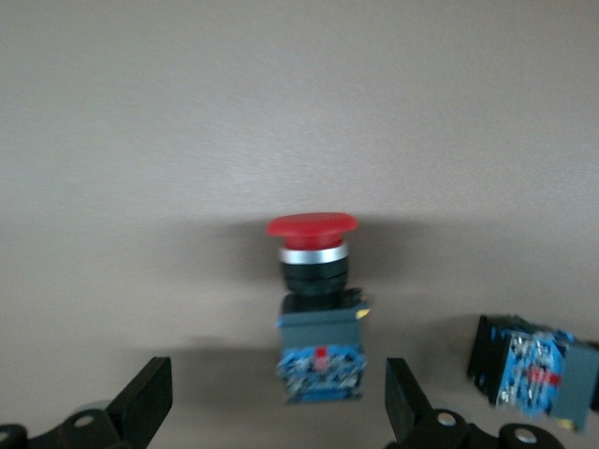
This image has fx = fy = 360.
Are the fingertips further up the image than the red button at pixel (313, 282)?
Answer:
No
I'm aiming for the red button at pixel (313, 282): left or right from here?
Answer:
Right
